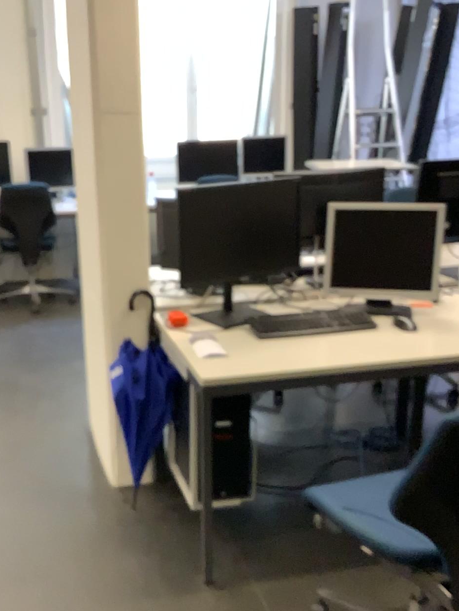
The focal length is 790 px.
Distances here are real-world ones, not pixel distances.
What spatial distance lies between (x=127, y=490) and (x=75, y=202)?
118cm

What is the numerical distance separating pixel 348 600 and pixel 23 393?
2409 mm

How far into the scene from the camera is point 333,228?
313 cm

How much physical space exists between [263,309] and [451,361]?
2.45 feet

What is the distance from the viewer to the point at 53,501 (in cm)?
311

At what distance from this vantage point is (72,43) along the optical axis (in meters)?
2.87

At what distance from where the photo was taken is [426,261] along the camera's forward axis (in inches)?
121

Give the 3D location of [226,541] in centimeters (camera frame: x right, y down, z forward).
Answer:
(-1, 86, 283)

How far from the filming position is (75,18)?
9.26 ft

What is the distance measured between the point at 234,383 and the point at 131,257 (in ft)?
2.67

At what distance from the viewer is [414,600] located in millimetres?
2399

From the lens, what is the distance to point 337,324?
2.92m

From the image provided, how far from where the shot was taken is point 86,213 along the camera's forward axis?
2.97 meters

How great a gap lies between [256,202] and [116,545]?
4.48 feet

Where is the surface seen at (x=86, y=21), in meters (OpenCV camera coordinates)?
(-0.50, -0.99, 2.81)

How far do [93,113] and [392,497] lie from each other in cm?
174

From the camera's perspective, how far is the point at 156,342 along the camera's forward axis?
2.99 m

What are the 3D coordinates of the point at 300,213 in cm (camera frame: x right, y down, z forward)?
(29, -38, 333)
